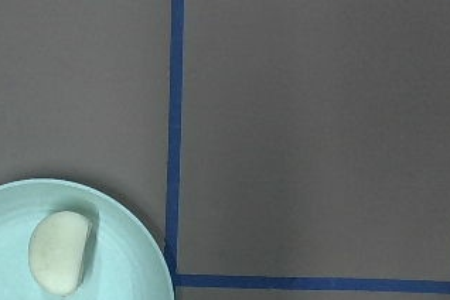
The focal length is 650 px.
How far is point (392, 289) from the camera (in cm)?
52.8
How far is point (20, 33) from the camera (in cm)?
52.0
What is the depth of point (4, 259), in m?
0.52
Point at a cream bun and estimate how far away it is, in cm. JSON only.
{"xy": [58, 252], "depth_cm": 48.4}
